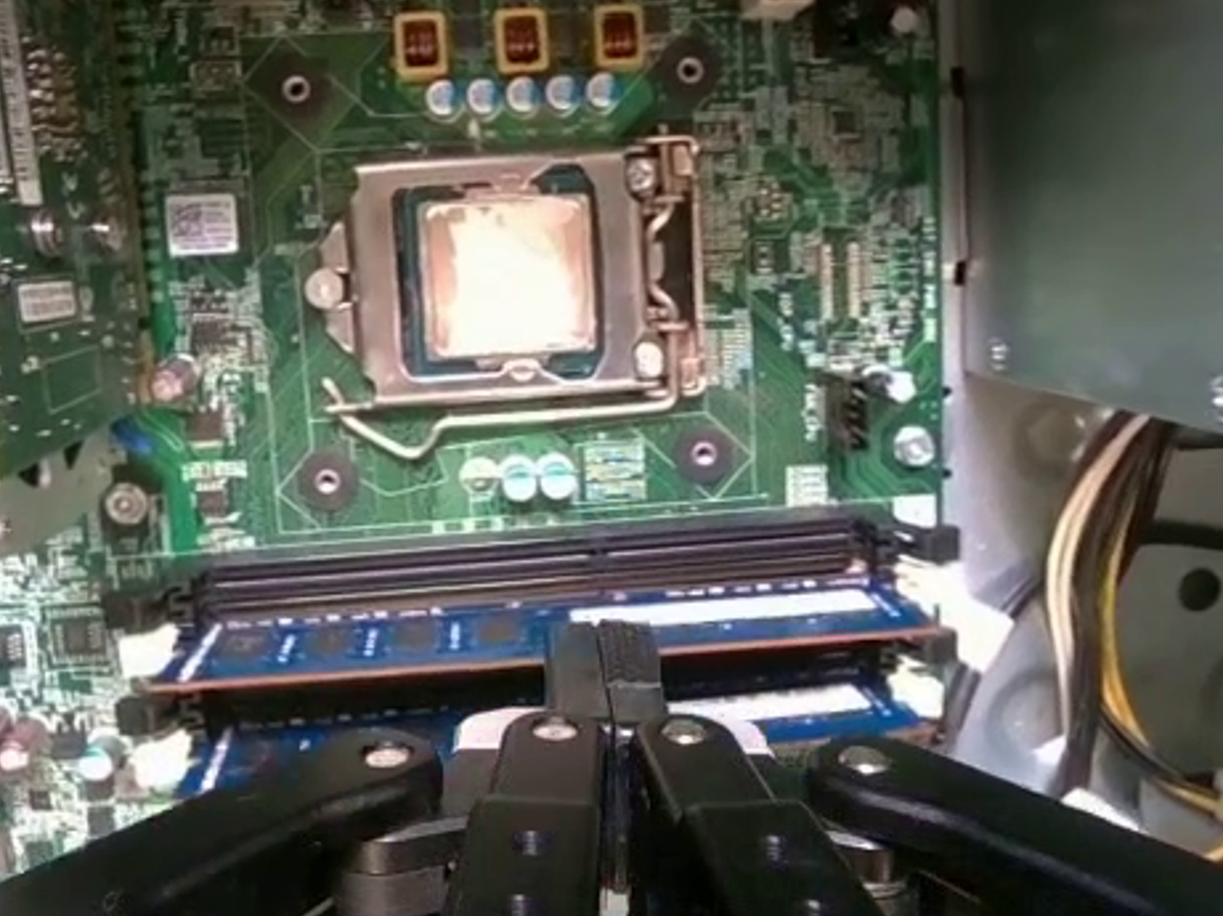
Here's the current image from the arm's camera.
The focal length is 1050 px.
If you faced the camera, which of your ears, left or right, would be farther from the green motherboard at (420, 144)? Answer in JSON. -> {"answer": "left"}
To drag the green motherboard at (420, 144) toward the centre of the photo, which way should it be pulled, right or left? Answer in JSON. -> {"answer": "right"}
